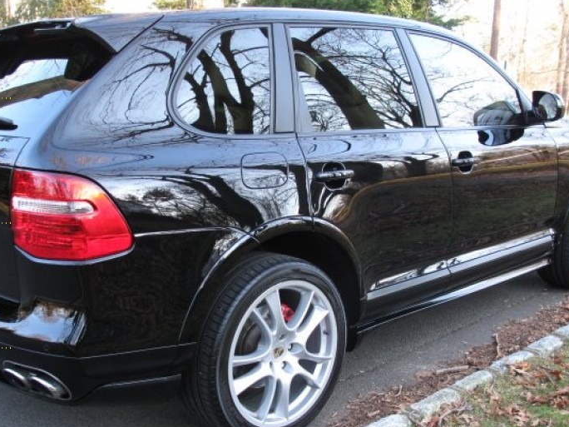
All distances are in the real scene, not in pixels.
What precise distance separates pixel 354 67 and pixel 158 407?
2042 millimetres

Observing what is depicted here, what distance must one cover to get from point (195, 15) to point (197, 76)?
329mm

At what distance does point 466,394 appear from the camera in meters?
3.32

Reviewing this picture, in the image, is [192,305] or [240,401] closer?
[192,305]

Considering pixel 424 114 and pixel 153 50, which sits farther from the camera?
pixel 424 114

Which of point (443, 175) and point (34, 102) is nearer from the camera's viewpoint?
point (34, 102)

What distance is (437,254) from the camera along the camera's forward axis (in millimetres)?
3751

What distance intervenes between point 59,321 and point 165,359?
44 cm

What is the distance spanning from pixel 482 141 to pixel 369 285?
50.3 inches

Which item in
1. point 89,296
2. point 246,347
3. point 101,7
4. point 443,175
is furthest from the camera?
point 101,7

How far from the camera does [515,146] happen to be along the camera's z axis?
4245 millimetres

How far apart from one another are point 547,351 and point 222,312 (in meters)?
2.20

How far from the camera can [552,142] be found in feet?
15.0

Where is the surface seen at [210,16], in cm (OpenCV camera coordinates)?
(-33, -88, 297)

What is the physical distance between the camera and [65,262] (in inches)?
90.8

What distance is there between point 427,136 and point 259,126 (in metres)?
1.15

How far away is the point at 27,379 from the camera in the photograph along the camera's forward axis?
7.98 ft

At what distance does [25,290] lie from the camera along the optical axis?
2408 mm

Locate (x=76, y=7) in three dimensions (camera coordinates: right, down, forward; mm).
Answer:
(-5852, -5751, 18580)

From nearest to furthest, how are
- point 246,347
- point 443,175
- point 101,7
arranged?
1. point 246,347
2. point 443,175
3. point 101,7

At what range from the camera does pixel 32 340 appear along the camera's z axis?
2360mm

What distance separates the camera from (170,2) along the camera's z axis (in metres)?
21.6

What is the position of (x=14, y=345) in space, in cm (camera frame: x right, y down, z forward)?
(-101, 49, 240)
